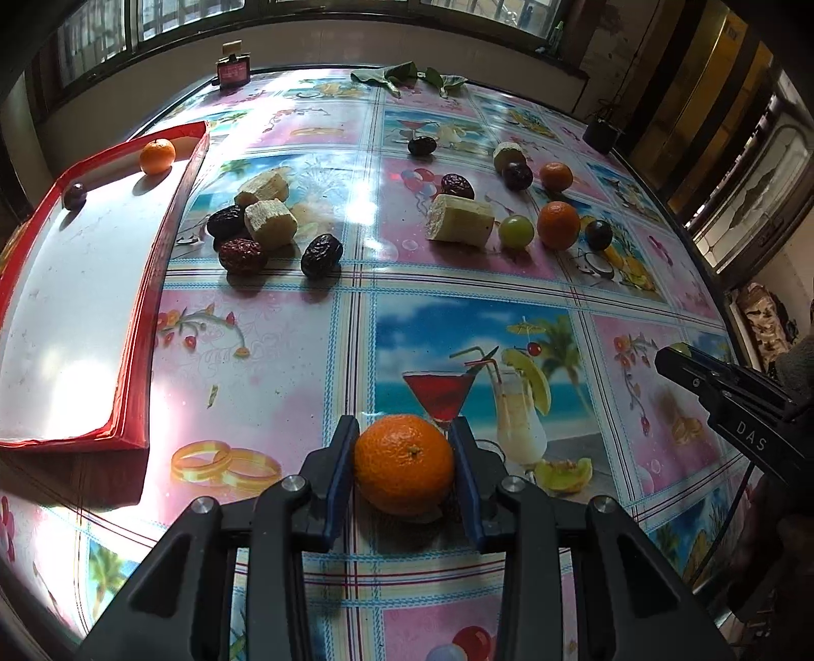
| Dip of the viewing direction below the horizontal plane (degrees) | 58 |
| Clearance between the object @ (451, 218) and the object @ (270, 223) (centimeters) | 8.0 |
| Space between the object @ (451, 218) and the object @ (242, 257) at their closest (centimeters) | 9.7 |
